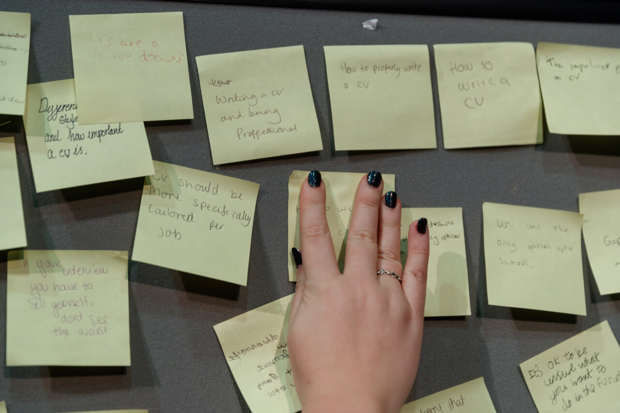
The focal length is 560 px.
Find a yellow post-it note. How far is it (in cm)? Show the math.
Pixel: (79, 142)
Edge pixels: (23, 117), (151, 173)
Size in pixels = sqrt((151 - 23)^2 + (173 - 117)^2) = 140 px
Actual size ≈ 9.5 cm
Distance = focal length * actual size / size in pixels = 560 * 9.5 / 140 = 38.0 cm
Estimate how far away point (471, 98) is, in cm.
43.1
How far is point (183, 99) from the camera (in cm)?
39.4
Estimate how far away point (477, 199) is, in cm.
43.3
